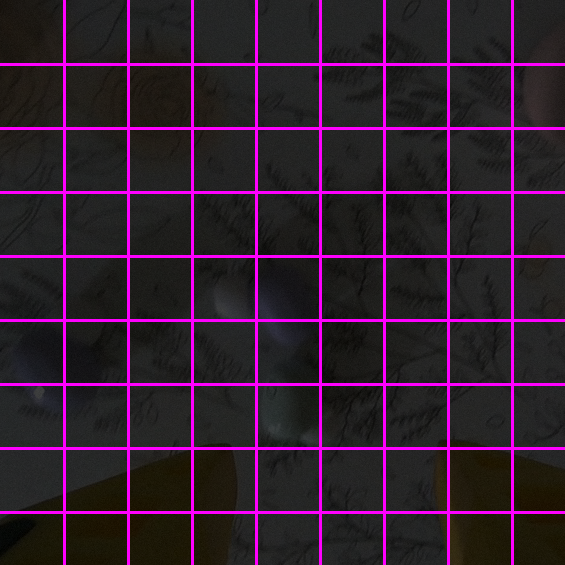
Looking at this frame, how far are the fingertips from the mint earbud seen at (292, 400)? Approx. 3.9 cm.
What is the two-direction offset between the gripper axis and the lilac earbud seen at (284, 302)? 1.3 cm to the left, 1.8 cm up.
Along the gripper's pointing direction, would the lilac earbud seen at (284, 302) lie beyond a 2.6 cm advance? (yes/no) Yes.
